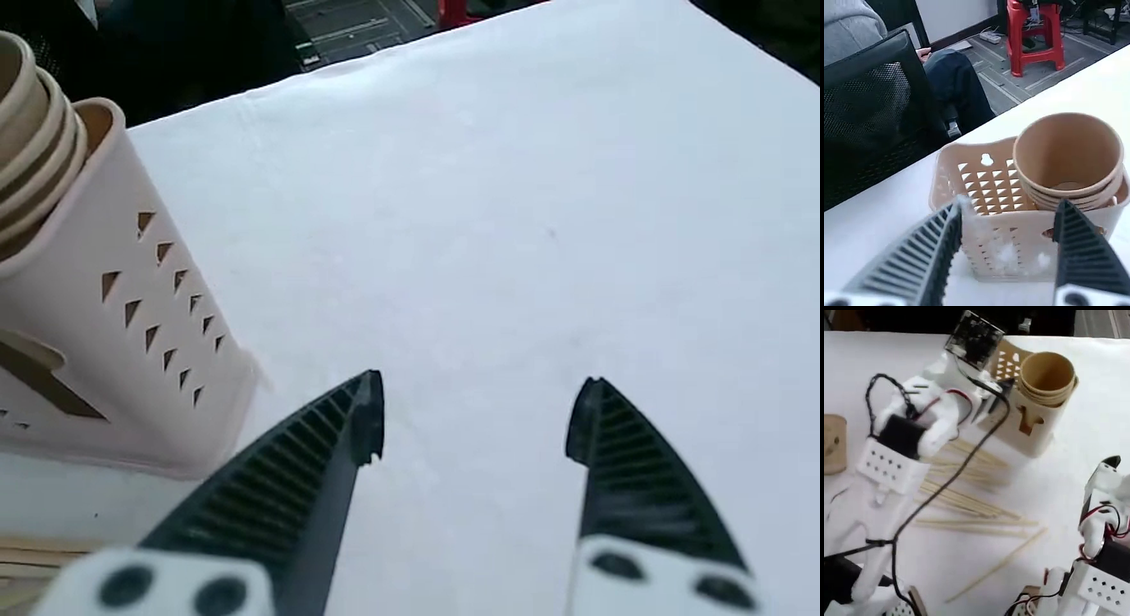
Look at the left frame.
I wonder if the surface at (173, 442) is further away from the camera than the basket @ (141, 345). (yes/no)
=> yes
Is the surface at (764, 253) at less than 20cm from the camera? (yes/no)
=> no
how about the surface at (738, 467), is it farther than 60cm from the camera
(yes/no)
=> no
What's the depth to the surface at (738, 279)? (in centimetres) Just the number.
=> 33.3
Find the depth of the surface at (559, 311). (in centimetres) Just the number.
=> 32.6
